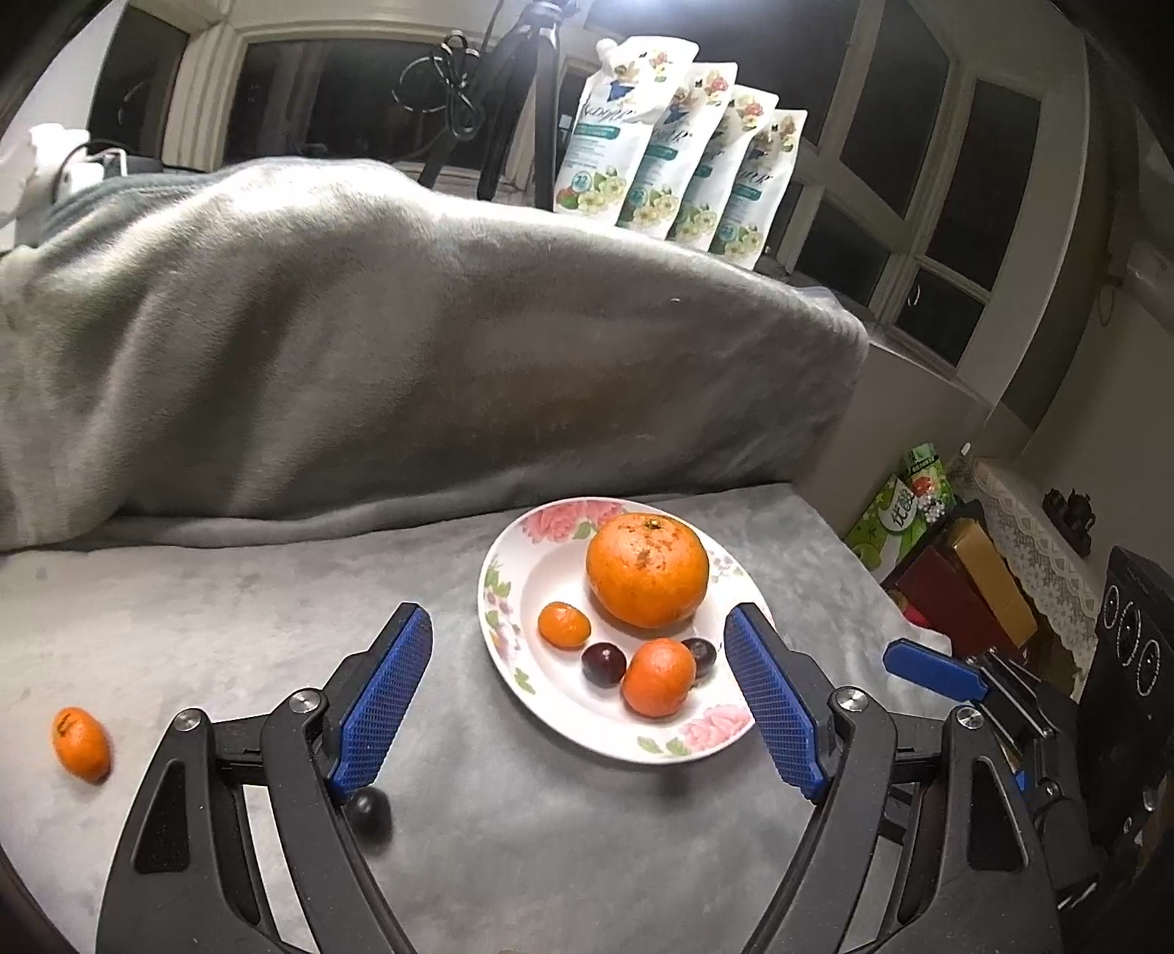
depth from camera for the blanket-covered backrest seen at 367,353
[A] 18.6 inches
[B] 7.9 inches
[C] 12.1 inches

B

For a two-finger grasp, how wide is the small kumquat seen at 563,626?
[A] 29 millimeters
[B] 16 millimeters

A

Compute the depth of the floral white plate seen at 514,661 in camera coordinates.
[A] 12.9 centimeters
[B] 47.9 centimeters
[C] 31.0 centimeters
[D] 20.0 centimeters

D

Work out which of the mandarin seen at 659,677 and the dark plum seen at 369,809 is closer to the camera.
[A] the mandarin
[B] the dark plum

B

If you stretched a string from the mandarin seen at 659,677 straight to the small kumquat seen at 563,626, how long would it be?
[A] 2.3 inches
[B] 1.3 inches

A

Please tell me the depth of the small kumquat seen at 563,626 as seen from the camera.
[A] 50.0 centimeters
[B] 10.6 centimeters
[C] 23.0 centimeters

C

